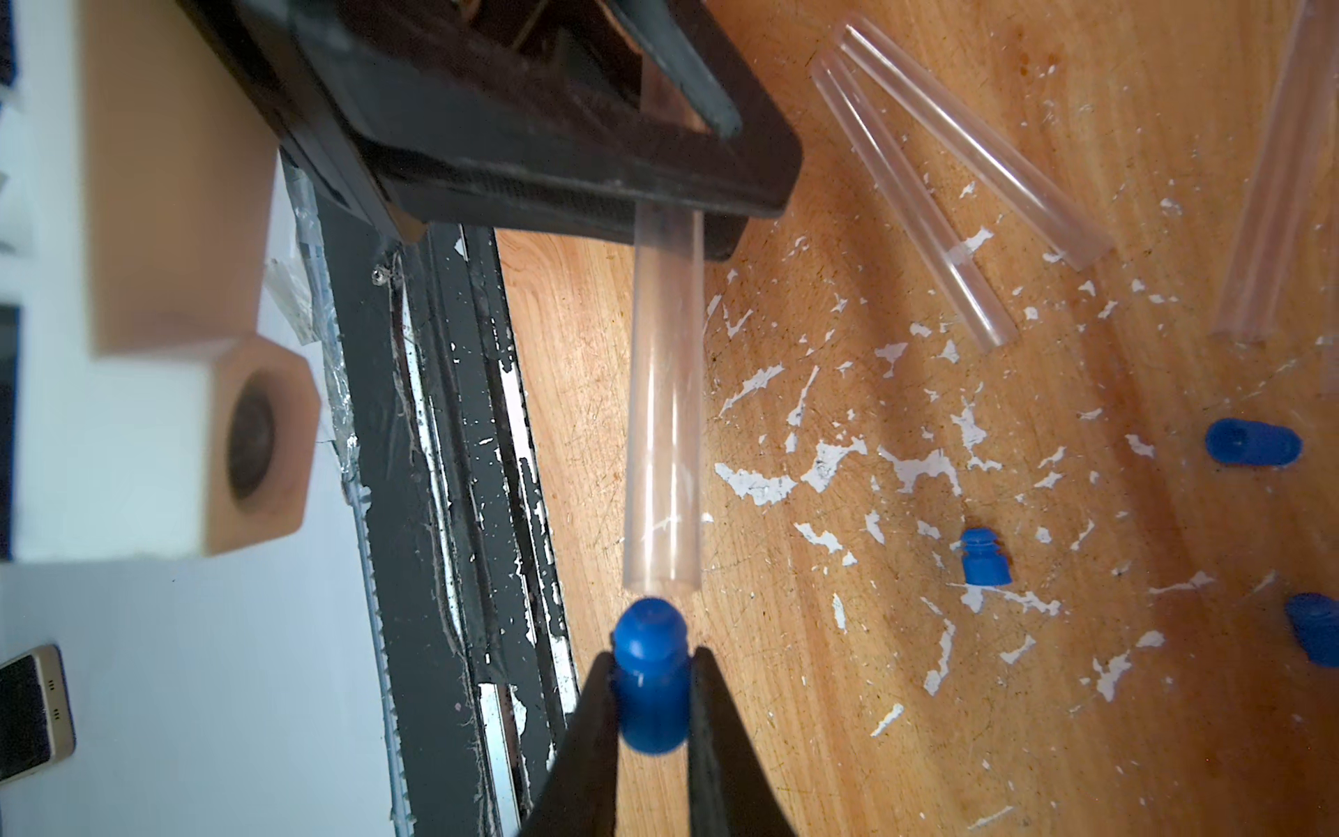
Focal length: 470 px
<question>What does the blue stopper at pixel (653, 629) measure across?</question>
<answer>1.3 cm</answer>
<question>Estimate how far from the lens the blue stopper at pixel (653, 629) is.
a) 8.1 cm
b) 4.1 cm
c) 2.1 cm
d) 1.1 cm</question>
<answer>a</answer>
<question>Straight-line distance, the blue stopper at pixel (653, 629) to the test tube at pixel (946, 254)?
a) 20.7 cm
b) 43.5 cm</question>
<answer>a</answer>
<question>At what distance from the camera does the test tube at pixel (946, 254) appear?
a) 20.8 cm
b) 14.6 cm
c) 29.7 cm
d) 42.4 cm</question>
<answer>a</answer>
